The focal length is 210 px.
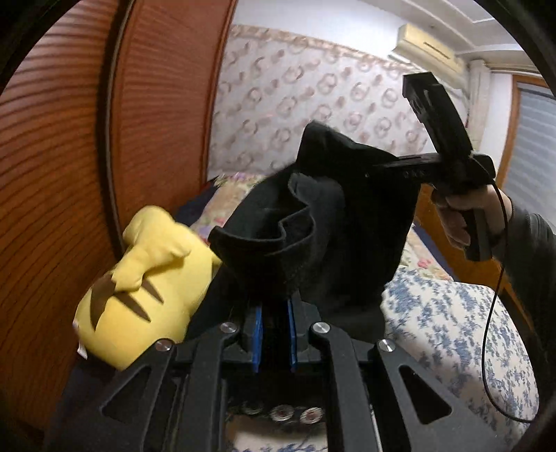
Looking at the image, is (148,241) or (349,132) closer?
(148,241)

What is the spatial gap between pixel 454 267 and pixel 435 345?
165.2 centimetres

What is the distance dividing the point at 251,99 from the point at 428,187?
1.977m

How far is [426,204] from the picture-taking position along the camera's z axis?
1.813 m

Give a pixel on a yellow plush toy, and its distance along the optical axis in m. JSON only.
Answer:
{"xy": [139, 285], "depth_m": 0.287}

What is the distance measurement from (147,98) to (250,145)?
1517 millimetres

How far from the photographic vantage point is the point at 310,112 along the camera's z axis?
5.600 ft

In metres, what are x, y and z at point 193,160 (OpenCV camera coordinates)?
(-0.392, -0.336, 0.923)

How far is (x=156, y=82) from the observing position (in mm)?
447

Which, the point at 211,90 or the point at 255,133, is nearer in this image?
the point at 211,90

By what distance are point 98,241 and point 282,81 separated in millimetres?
1862

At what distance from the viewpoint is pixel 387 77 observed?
4.654 feet

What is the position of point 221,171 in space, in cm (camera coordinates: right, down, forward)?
(-54.4, -59.3, 203.8)

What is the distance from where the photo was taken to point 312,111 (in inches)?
66.93

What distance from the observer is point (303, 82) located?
1.561m

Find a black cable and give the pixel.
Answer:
(490, 313)

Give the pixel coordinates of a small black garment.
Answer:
[313,226]

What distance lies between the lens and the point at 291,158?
1.938 m

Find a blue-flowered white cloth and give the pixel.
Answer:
[452, 330]

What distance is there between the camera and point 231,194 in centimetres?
105.7

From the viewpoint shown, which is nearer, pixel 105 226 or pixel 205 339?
pixel 205 339
